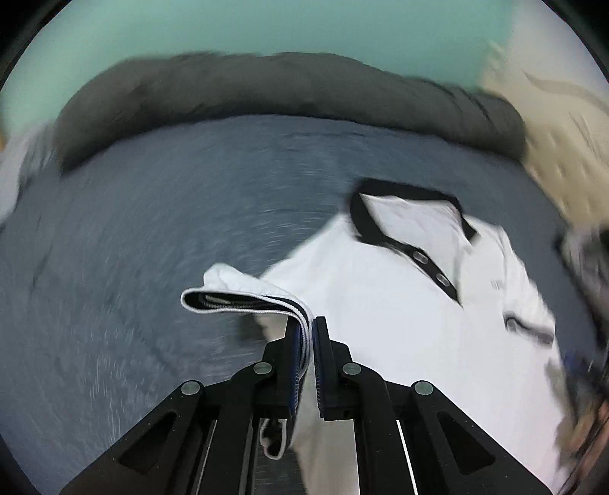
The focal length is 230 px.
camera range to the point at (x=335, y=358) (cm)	9
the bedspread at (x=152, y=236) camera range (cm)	26
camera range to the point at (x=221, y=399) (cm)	7
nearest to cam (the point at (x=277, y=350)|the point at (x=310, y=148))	point at (x=277, y=350)
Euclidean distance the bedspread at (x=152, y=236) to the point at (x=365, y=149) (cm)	45
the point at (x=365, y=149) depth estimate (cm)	47
